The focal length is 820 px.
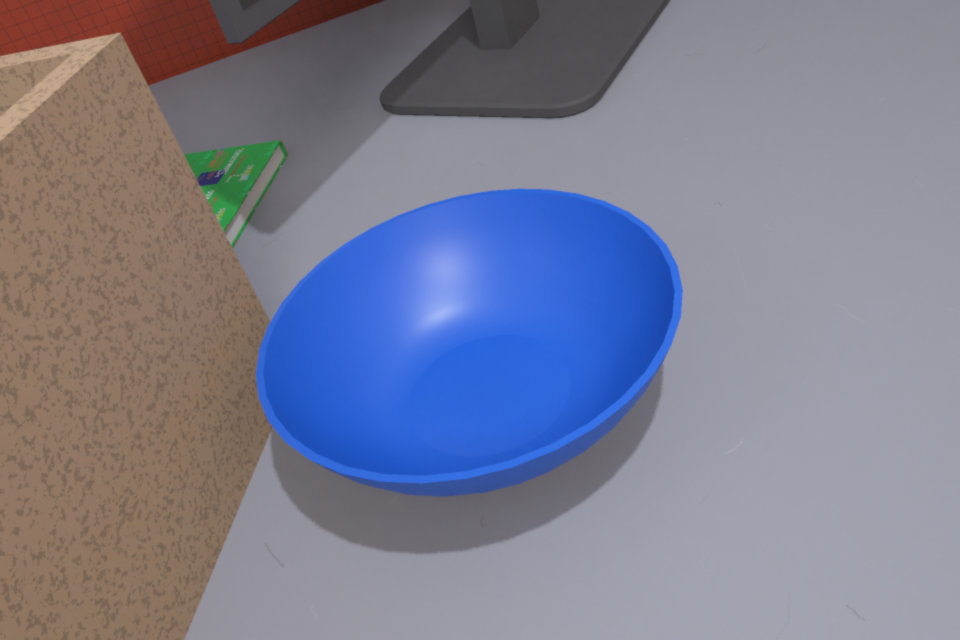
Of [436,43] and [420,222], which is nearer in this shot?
[420,222]

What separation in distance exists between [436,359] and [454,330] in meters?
0.018

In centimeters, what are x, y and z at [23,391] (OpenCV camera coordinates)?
(-13.1, 2.0, 23.6)

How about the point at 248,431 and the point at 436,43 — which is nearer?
the point at 248,431

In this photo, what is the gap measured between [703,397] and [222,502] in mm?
196

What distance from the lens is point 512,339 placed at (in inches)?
14.72

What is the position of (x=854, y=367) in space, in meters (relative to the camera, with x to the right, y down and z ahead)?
(0.146, 0.019, 0.322)

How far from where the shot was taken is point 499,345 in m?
0.373

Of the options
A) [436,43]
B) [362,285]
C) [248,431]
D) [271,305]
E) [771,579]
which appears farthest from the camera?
[436,43]

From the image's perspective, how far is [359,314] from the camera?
377mm

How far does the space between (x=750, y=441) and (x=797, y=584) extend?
60 millimetres

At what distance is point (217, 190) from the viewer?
535 mm

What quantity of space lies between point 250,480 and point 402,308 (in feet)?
0.335

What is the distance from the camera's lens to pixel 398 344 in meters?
0.379

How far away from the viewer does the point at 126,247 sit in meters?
0.285

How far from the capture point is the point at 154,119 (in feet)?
1.006

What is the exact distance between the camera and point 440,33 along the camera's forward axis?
2.268 feet
